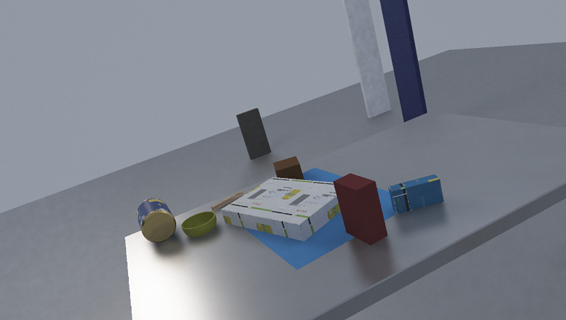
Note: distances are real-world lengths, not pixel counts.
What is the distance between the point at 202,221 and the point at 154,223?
About 0.109 m.

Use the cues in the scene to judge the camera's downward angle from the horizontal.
About 17 deg.

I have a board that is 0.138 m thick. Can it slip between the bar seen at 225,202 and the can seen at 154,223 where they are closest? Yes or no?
No.

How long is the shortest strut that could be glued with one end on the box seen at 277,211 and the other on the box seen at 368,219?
About 0.059 m.

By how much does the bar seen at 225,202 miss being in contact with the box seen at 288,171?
About 0.093 m.

